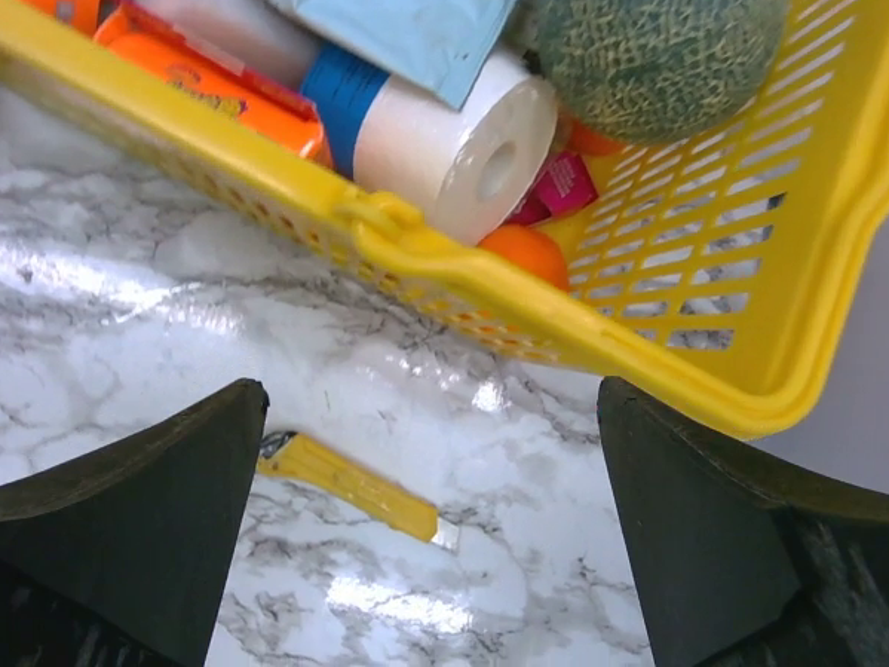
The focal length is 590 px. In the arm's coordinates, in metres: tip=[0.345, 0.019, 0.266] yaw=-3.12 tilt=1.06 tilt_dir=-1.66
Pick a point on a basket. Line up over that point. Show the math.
Basket: at (717, 254)
Where the gripper would land: (368, 407)
Error right in the image: about 0.139 m
Error up in the image: about 0.062 m
Image right, in the arm's axes = (cos(yaw), sin(yaw)) = (cos(-3.12), sin(-3.12)) = (-1.000, -0.022)
Image up, in the arm's axes = (-sin(yaw), cos(yaw)) = (0.022, -1.000)
Move = error right * image right + error up * image up = 0.139 * (-1.000, -0.022) + 0.062 * (0.022, -1.000) = (-0.138, -0.065) m
Goal = tip + move = (0.345, 0.019) + (-0.138, -0.065) = (0.207, -0.046) m
Distance to move = sqrt((-0.138)^2 + (-0.065)^2) = 0.153 m
Lined up to begin with (within 0.02 m)? 0.153 >= 0.02, so no
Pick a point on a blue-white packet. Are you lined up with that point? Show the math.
Blue-white packet: at (423, 17)
Where the gripper would land: (368, 407)
Error right in the image: about 0.014 m
Error up in the image: about 0.186 m
Image right, in the arm's axes = (cos(yaw), sin(yaw)) = (cos(-3.12), sin(-3.12)) = (-1.000, -0.022)
Image up, in the arm's axes = (-sin(yaw), cos(yaw)) = (0.022, -1.000)
Move = error right * image right + error up * image up = 0.014 * (-1.000, -0.022) + 0.186 * (0.022, -1.000) = (-0.010, -0.186) m
Goal = tip + move = (0.345, 0.019) + (-0.010, -0.186) = (0.335, -0.167) m
Distance to move = sqrt((-0.010)^2 + (-0.186)^2) = 0.186 m
Lined up (within 0.02 m)? 0.186 >= 0.02, so no
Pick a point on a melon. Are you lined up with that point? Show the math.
Melon: at (658, 43)
Where the gripper would land: (368, 407)
Error right in the image: about 0.108 m
Error up in the image: about 0.151 m
Image right, in the arm's axes = (cos(yaw), sin(yaw)) = (cos(-3.12), sin(-3.12)) = (-1.000, -0.022)
Image up, in the arm's axes = (-sin(yaw), cos(yaw)) = (0.022, -1.000)
Move = error right * image right + error up * image up = 0.108 * (-1.000, -0.022) + 0.151 * (0.022, -1.000) = (-0.105, -0.153) m
Goal = tip + move = (0.345, 0.019) + (-0.105, -0.153) = (0.240, -0.134) m
Distance to move = sqrt((-0.105)^2 + (-0.153)^2) = 0.186 m
Lined up (within 0.02 m)? 0.186 >= 0.02, so no
